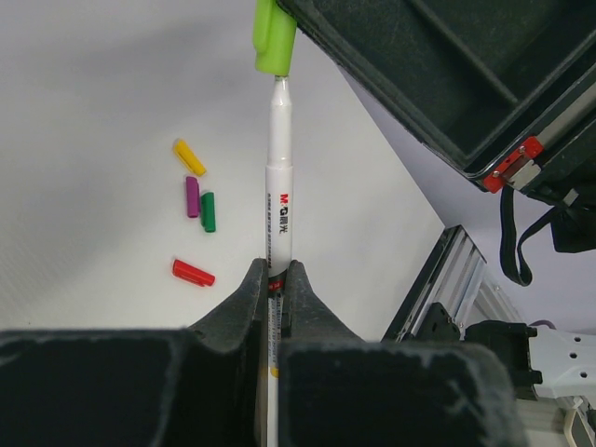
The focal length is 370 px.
Question: I want to know how far the lime-green cap seen at [276, 37] is from the camera.
Answer: About 108 mm.

Question: Estimate the camera's range to the purple cap seen at [192, 196].
Answer: About 366 mm.

Question: I want to know how far the spot at [104, 24] is from the camera.
Answer: About 374 mm.

Question: Is the white pen seen at [279, 196] further away from the camera than the red cap seen at [194, 273]? Write 1 for yes and 0 for no.
Answer: 0

Question: For this image, determine the depth of the dark green cap seen at [207, 211].
Answer: About 371 mm.

Question: Which is at less depth: the spot at [525, 98] or the bench seen at [84, 84]?
Answer: The spot at [525, 98].

Question: Measure the red cap seen at [194, 273] to the yellow cap seen at [189, 155], straight line.
Answer: About 124 mm.

